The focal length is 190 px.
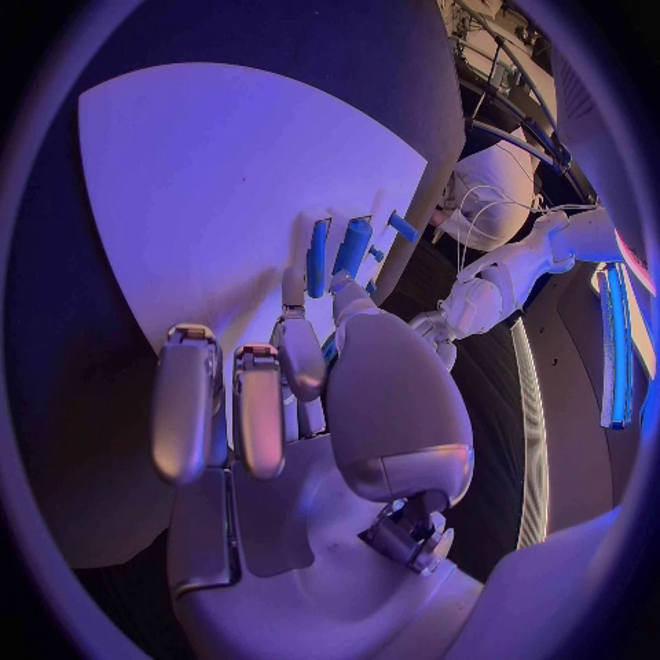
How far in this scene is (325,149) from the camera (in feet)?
0.321

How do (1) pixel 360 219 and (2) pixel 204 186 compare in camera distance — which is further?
(1) pixel 360 219

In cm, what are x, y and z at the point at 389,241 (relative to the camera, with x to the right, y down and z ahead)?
(11.6, -12.7, 31.0)

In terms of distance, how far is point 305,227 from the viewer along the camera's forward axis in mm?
121

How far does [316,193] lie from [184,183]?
0.086 meters

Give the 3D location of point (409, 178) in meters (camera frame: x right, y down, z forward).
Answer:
(0.123, -0.179, 0.223)

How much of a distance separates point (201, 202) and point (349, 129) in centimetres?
10.5

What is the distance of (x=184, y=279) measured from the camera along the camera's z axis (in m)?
0.076

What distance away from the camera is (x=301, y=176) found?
9.9 centimetres

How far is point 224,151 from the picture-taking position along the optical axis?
0.059 metres

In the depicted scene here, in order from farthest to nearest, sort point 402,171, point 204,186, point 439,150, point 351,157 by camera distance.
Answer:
point 439,150 > point 402,171 > point 351,157 > point 204,186

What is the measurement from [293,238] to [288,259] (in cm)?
1.4

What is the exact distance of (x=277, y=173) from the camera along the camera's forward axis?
0.085 m

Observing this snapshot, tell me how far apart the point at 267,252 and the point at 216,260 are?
0.036 m

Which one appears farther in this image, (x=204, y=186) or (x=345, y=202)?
(x=345, y=202)

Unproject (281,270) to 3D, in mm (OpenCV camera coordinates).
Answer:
(-34, -36, 136)

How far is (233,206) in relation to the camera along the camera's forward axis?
78 millimetres

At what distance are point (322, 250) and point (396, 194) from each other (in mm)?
172

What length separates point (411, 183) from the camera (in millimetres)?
241

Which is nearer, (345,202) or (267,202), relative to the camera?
(267,202)

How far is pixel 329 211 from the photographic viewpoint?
137 mm

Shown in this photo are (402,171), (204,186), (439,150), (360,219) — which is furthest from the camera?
(439,150)

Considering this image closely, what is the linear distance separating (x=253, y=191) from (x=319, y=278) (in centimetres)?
7.1
